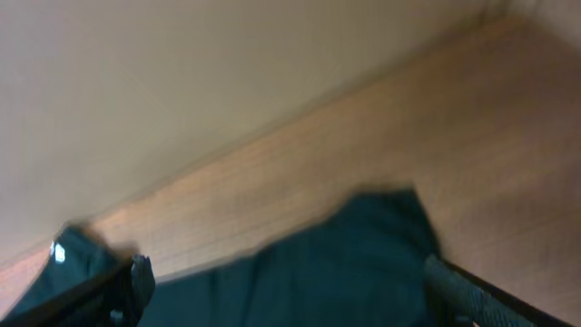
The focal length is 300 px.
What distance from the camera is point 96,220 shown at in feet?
1.30

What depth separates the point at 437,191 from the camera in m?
0.28

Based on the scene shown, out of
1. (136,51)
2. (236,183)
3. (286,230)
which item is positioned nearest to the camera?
(136,51)

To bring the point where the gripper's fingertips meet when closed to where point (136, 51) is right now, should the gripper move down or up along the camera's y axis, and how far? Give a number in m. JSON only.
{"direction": "up", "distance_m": 0.124}

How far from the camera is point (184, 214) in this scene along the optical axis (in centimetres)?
35.8

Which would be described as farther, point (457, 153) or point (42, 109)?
point (457, 153)

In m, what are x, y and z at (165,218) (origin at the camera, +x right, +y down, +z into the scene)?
(-0.151, 0.069, 0.364)

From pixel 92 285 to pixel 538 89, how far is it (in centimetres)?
38.8

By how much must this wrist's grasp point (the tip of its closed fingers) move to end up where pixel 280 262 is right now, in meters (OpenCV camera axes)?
(-0.007, 0.065, 0.200)

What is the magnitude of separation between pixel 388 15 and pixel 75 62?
0.924 ft

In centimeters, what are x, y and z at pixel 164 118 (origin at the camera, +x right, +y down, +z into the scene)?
(-12.7, -4.5, 30.3)

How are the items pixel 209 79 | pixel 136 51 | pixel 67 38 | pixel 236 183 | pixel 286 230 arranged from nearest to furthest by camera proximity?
pixel 67 38
pixel 136 51
pixel 209 79
pixel 286 230
pixel 236 183

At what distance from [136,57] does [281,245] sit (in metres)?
0.22

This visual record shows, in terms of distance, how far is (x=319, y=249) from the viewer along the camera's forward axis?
11.38 inches

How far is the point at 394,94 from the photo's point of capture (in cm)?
34.4

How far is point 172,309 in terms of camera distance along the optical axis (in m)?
0.31

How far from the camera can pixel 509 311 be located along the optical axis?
0.06 m

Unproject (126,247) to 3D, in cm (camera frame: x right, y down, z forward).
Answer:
(-19.9, 10.5, 36.2)

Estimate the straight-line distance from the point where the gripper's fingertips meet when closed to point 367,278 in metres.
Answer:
0.20

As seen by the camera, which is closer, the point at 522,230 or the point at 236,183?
the point at 522,230

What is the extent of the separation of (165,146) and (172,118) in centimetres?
4.7

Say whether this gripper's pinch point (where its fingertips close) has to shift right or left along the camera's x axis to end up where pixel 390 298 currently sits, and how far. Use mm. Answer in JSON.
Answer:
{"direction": "right", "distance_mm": 88}

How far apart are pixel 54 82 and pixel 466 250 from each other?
367mm

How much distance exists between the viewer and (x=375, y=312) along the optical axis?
25.0 cm

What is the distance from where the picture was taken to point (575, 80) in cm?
28.7

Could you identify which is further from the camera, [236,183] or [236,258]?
[236,183]

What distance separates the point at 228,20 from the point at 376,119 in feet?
0.62
